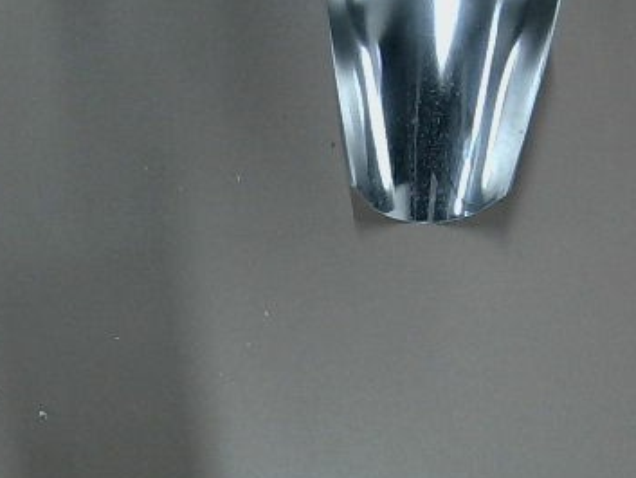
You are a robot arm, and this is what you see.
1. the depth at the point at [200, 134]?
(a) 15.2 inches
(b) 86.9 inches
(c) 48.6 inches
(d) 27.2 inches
a
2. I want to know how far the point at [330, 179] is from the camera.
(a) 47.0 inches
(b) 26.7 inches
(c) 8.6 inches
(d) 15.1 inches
d
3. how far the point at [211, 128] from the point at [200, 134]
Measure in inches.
0.2 inches
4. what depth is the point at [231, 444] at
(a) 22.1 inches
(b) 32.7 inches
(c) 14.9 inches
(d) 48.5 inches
c
